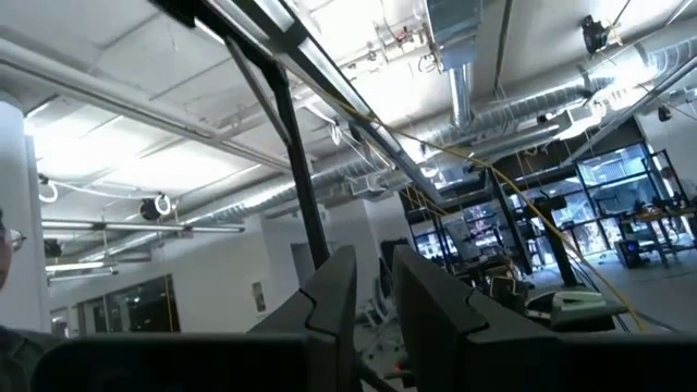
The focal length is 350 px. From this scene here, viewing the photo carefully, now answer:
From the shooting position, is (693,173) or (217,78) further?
(693,173)

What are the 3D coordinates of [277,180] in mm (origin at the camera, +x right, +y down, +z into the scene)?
(-1033, -276, 5263)

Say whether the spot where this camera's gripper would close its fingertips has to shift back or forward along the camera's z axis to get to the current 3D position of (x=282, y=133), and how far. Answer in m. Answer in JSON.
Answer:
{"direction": "forward", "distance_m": 0.823}

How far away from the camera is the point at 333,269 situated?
0.087m

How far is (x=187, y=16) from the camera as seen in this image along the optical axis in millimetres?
710

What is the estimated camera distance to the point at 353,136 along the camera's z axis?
4.670 meters

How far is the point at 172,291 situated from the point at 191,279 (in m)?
0.316

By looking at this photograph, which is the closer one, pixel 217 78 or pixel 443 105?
pixel 217 78

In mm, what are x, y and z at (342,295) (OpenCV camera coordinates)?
(-1, 20, 73)

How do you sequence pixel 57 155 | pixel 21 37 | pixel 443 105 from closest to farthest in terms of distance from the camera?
pixel 21 37 < pixel 57 155 < pixel 443 105

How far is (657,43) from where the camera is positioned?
372.9cm

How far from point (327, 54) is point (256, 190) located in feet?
12.217

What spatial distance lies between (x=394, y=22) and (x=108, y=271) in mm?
5390

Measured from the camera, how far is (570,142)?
17.659ft

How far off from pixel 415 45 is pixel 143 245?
5.024 meters

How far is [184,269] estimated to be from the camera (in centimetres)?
554.2

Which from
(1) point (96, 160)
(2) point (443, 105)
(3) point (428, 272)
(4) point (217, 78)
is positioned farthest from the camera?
(2) point (443, 105)

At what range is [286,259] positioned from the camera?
5.830 meters

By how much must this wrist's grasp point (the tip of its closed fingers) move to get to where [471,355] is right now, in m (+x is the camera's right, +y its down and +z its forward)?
(0.011, 0.009, -0.048)

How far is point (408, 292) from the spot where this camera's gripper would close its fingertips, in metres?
0.018

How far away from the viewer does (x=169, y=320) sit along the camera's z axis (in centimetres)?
529.8

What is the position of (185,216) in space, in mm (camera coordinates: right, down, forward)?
(-2478, 267, 5426)

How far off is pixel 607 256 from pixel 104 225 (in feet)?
21.643

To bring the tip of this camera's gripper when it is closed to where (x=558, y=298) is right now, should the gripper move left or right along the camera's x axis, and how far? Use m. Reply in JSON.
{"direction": "right", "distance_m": 0.691}

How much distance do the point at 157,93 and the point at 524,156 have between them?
5.071 metres

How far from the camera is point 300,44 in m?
1.632

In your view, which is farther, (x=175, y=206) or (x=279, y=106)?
(x=175, y=206)
